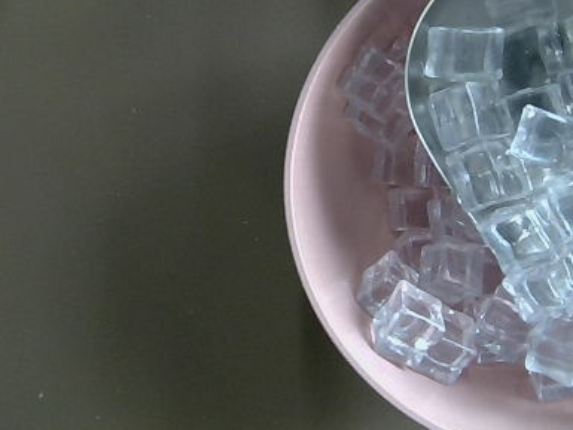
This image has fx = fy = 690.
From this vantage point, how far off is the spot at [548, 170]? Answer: 252 mm.
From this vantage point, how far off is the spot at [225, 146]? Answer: 359 mm.
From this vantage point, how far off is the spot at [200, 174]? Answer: 360 mm.
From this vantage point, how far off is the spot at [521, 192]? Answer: 256 mm.
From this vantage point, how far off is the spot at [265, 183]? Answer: 356 mm.
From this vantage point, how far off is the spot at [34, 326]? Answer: 368 mm.
